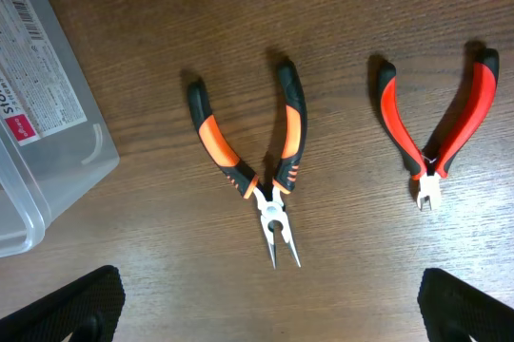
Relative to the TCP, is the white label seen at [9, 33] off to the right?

no

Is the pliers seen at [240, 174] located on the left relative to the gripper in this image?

yes

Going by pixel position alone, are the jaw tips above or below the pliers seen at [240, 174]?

below

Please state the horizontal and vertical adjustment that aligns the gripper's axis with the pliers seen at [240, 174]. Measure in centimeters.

left: 2.3 / down: 2.5

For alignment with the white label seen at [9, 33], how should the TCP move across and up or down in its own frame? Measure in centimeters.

left: 14.6 / up: 6.9

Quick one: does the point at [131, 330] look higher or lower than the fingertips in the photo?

lower

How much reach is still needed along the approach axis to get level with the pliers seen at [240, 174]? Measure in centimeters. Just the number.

13.0

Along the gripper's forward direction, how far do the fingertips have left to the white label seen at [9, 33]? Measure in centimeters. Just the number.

11.5

